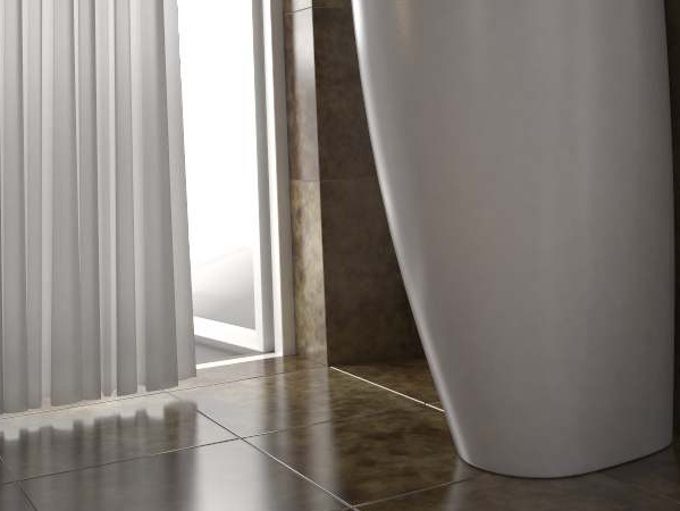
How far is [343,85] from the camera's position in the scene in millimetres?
2030

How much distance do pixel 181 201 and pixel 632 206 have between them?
87cm

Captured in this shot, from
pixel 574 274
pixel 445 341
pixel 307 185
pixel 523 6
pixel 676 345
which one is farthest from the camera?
pixel 307 185

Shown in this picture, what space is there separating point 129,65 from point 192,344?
0.52 meters

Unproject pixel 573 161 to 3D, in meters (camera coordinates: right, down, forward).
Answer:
(0.29, -0.12, 1.26)

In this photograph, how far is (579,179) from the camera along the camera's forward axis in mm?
1270

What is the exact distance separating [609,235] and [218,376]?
0.94 metres

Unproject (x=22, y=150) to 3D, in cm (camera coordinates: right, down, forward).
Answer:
(-54, -17, 167)

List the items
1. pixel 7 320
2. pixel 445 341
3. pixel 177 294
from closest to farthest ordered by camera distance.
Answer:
pixel 445 341
pixel 7 320
pixel 177 294

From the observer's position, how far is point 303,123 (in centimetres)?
206

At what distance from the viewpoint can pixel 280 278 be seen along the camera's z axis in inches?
84.7

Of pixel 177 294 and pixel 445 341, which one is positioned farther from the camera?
pixel 177 294

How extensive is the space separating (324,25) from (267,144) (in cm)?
32

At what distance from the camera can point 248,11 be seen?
84.1 inches

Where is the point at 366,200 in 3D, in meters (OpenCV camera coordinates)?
(0.05, -0.11, 2.08)

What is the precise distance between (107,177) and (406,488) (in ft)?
2.48

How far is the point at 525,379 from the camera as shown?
4.43ft

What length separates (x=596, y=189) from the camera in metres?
1.28

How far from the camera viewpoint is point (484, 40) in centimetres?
123

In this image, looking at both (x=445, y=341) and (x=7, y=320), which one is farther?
(x=7, y=320)

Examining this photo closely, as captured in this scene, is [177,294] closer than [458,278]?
No

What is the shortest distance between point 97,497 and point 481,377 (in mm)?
519

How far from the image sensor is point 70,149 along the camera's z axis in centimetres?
171
